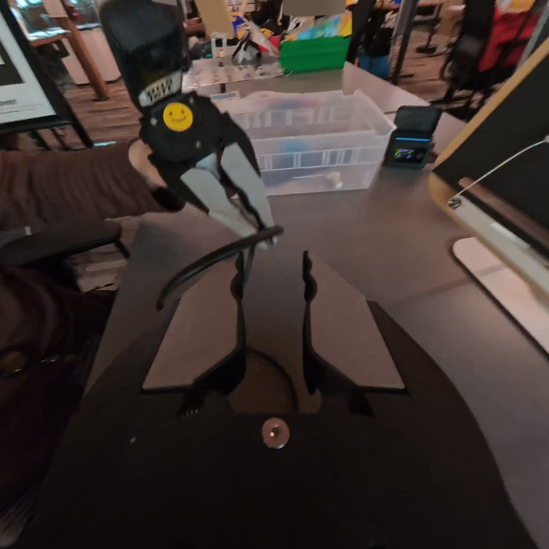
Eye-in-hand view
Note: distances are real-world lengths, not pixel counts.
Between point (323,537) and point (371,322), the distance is 0.06 m.
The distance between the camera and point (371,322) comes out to 0.08 m.
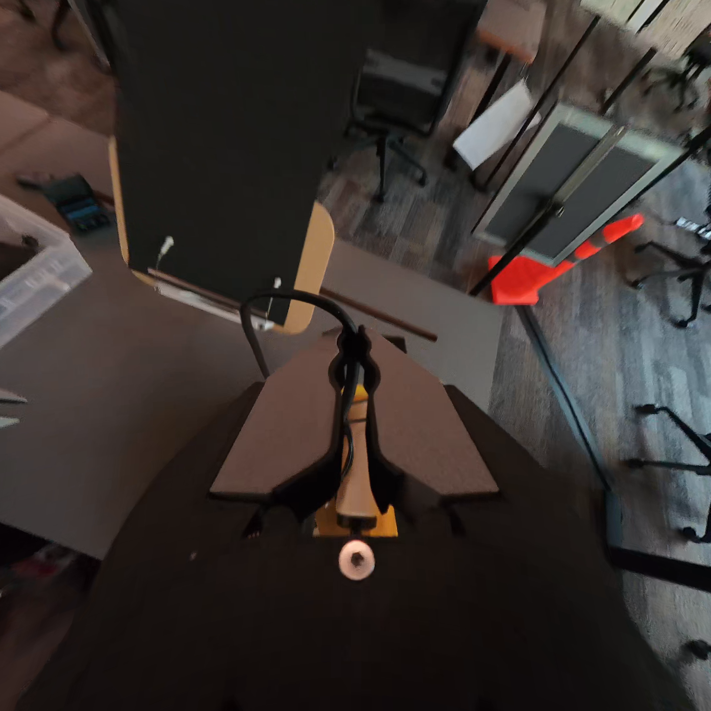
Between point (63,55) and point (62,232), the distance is 2.42 m.
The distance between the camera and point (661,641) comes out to 1.26 m.
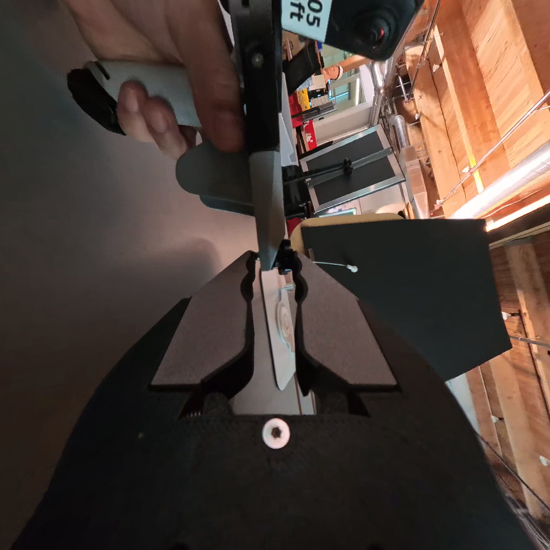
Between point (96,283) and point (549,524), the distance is 7.09 m.
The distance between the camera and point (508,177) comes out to 2.35 m.
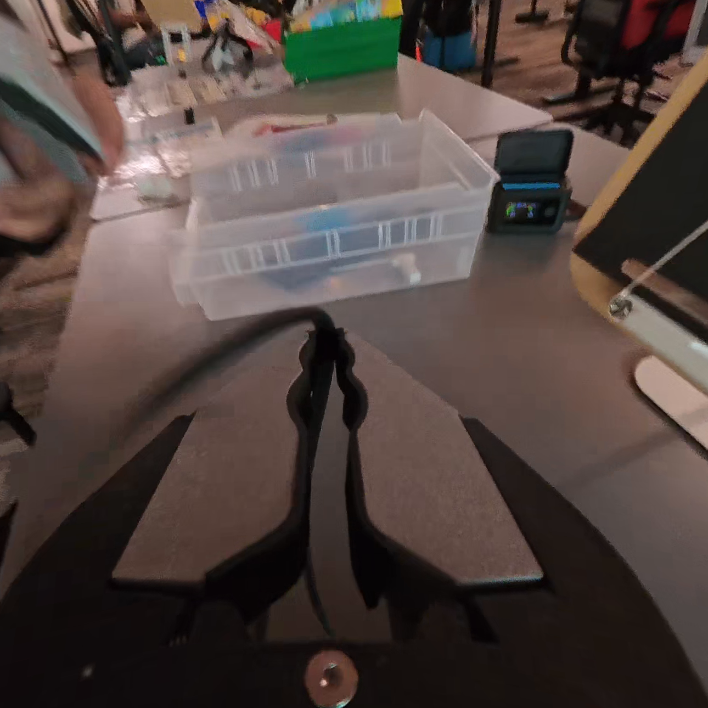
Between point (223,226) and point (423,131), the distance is 0.30 m.
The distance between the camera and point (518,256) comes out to 0.48 m.
